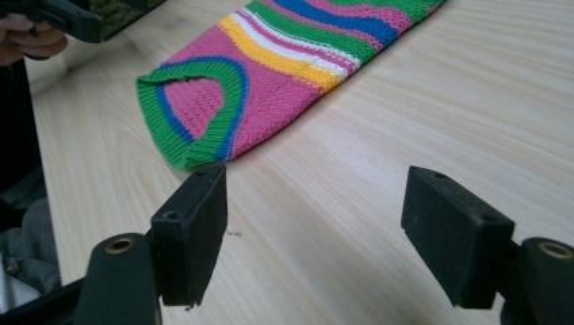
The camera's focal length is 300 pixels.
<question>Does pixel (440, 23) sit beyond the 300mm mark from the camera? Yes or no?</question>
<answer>No</answer>
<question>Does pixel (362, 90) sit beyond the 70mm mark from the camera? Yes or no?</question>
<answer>Yes</answer>
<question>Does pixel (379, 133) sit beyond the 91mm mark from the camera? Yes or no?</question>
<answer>Yes</answer>
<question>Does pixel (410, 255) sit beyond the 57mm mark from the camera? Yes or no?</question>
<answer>Yes</answer>
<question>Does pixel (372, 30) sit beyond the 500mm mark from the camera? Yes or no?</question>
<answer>No</answer>
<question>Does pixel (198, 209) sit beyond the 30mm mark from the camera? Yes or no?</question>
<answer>Yes</answer>
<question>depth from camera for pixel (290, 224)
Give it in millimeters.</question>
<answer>145</answer>
